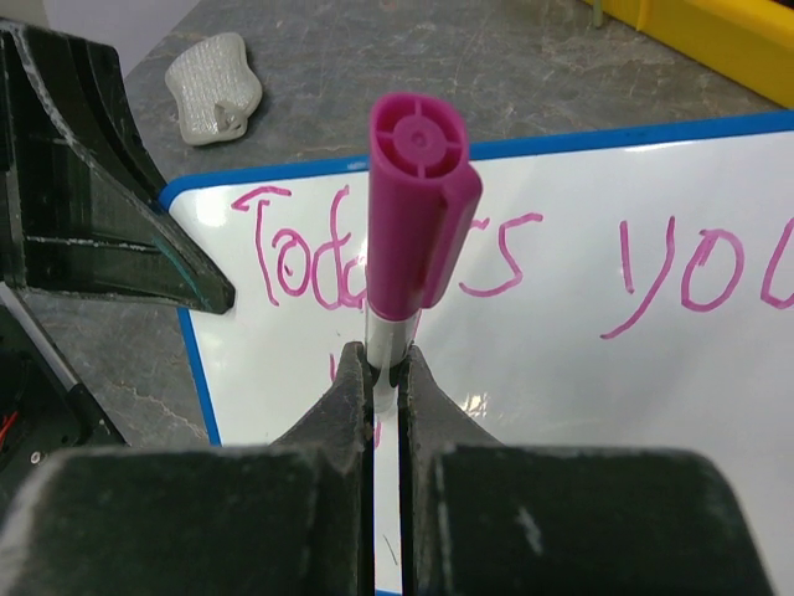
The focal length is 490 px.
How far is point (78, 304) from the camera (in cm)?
42.4
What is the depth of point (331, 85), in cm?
44.2
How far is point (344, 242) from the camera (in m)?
0.19
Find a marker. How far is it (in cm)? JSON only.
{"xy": [426, 186], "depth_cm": 5.6}
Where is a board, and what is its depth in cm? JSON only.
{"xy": [615, 309], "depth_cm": 16.7}
